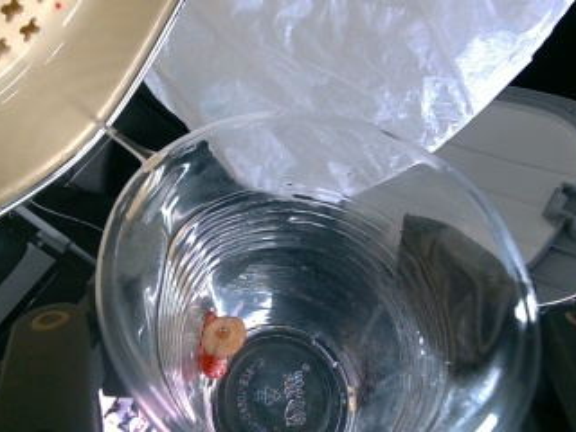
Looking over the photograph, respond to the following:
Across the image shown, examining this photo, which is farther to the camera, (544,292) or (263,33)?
(544,292)

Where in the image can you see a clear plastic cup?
(314, 278)

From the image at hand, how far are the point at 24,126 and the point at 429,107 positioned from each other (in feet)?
0.491

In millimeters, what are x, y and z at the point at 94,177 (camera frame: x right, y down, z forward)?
(-1140, -228, 2211)

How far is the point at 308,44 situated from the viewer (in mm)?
162

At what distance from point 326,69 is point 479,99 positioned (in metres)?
0.063

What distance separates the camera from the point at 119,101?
132 millimetres

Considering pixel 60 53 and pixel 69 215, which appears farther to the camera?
pixel 69 215

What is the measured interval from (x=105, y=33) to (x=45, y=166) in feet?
0.155

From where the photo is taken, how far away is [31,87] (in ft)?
0.381

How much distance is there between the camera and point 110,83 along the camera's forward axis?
12.8 centimetres

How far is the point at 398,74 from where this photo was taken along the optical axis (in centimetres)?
15.9

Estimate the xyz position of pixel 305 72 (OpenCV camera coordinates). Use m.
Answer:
(0.007, -0.062, 0.170)

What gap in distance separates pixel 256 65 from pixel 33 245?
1.276 meters

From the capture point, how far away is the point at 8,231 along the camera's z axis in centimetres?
100.4

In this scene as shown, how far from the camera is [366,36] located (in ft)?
0.507

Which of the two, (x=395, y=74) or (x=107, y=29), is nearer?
(x=107, y=29)

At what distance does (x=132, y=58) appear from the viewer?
127mm
